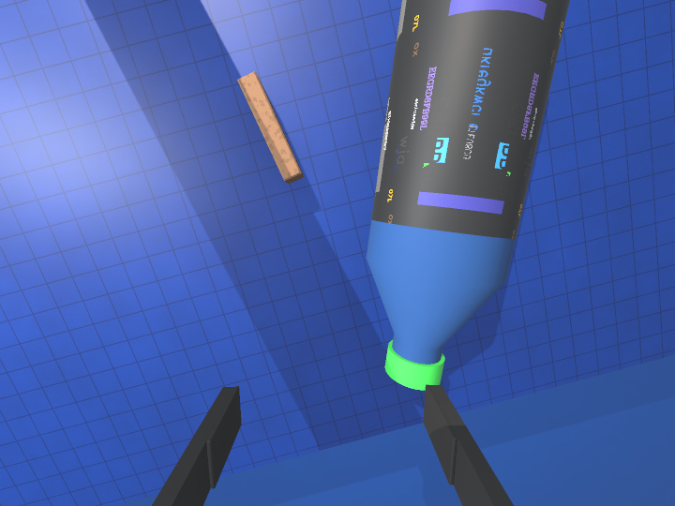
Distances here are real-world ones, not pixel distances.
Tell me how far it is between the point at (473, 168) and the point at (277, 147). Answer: Approximately 9.3 cm.
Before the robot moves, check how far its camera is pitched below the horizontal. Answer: Approximately 80 degrees.
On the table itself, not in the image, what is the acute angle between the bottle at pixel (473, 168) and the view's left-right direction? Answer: Approximately 83 degrees.
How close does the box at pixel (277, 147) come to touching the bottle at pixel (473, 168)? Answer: Approximately 3.9 cm.
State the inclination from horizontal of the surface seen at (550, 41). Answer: Approximately 32 degrees.
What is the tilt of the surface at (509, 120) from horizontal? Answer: Approximately 10 degrees.
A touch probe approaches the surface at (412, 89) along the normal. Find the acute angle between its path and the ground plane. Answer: Approximately 33 degrees.
